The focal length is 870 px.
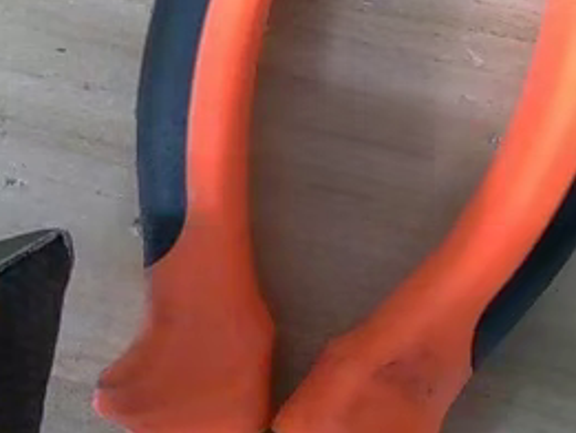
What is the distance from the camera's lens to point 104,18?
11.7cm

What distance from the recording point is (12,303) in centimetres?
8.2

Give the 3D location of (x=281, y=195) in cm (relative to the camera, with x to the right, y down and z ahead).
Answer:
(-0.1, -0.3, 11.6)

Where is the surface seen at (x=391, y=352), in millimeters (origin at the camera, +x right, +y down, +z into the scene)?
(12, 16, 102)

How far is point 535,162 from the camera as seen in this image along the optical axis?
10.2cm

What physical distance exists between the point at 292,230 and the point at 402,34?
30 millimetres

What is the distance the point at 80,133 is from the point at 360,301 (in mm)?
44

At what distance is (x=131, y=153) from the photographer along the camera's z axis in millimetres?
118

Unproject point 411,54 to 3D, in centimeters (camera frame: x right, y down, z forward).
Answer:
(1.7, -2.2, 11.6)

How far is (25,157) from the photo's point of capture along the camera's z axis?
0.118m

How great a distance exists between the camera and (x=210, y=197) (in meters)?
0.100

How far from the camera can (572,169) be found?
0.101 metres

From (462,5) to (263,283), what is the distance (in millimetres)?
46

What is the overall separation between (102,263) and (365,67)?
4.4 cm

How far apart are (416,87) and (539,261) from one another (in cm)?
2.9

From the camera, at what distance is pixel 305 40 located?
0.115 m

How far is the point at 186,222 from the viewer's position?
0.330ft
